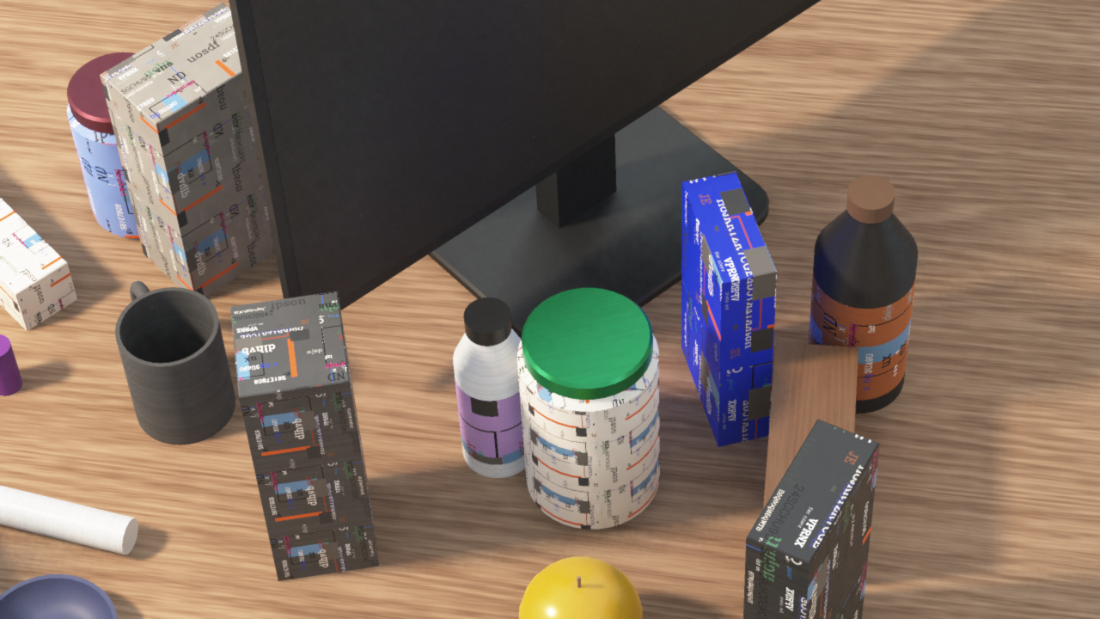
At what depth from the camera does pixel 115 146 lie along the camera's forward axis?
1758 millimetres

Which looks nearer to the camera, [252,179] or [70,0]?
[252,179]

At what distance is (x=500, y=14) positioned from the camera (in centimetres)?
160.4

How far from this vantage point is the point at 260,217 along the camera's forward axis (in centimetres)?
178.9

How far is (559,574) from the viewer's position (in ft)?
5.082

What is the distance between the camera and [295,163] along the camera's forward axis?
1.553 meters

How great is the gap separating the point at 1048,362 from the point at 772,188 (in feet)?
0.814

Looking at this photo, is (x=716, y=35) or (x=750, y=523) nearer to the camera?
(x=750, y=523)

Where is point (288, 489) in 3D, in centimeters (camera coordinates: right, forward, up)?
(-16.3, 156.5, -11.2)

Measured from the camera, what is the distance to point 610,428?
1569 mm

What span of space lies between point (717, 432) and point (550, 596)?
206 millimetres

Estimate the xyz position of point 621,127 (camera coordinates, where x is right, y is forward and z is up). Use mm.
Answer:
(51, 1776, 129)

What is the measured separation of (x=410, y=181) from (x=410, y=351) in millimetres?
162

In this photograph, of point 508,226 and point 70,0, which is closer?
point 508,226

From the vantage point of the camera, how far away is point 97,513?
164.8 centimetres

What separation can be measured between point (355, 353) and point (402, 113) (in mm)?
230

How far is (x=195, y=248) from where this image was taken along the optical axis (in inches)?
69.24
